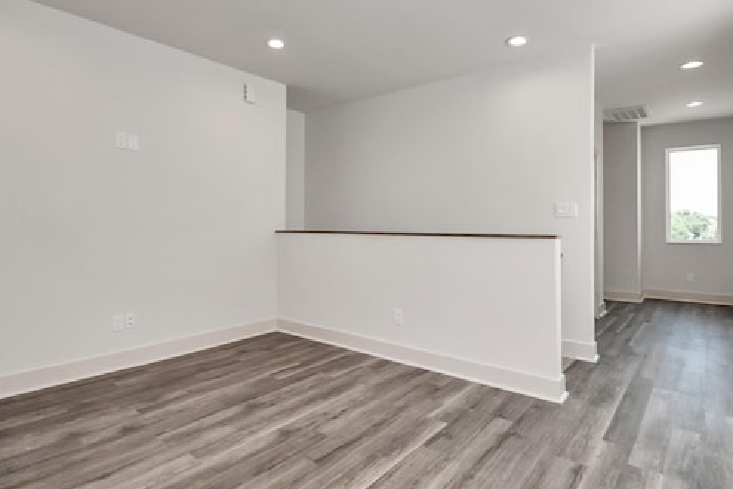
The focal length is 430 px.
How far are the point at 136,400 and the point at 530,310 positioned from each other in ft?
8.27

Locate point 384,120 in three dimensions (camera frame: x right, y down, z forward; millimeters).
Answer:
(205, -1395, 4742)

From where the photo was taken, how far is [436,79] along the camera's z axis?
13.7 ft

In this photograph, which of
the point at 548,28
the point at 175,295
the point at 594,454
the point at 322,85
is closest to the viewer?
the point at 594,454

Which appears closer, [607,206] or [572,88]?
[572,88]

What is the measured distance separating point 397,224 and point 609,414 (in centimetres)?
271

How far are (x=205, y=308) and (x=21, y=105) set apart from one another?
197 centimetres

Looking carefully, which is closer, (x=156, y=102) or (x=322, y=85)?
(x=156, y=102)

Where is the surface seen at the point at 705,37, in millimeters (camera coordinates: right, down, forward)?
(2644, -1610, 3164)

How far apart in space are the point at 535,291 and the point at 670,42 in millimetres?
2369

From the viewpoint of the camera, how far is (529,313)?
281 centimetres

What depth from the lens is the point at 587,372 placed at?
322 centimetres

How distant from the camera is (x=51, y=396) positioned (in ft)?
9.25

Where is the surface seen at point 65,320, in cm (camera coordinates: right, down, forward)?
(-204, 51, 305)

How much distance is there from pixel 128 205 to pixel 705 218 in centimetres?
716

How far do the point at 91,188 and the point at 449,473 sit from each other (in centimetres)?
295

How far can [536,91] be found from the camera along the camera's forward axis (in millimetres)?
3595

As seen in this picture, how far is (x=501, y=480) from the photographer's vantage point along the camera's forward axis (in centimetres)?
188

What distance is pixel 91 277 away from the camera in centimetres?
315

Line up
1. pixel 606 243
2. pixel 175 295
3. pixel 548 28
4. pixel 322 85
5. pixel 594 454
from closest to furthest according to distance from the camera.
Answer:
pixel 594 454 → pixel 548 28 → pixel 175 295 → pixel 322 85 → pixel 606 243

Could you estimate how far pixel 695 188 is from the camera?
19.7 ft

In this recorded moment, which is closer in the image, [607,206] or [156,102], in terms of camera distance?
[156,102]

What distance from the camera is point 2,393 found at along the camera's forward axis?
9.19 feet
